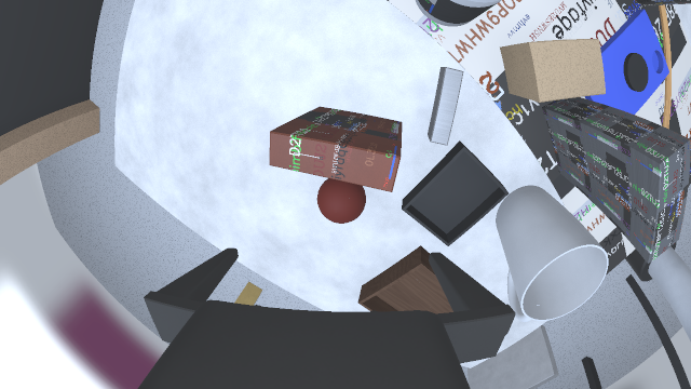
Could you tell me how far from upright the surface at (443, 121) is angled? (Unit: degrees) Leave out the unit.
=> 90
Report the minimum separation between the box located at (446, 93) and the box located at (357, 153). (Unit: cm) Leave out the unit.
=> 2
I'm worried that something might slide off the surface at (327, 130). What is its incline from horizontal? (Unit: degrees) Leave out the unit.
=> 90
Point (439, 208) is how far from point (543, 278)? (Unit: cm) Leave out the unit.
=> 12
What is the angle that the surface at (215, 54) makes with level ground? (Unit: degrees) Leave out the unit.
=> 0
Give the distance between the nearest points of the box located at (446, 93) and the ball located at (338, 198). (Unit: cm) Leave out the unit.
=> 7
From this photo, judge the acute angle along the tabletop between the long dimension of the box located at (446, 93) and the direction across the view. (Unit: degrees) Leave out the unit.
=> 83
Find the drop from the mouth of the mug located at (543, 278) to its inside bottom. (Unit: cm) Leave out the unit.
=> 10
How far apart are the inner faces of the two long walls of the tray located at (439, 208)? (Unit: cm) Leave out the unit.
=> 6
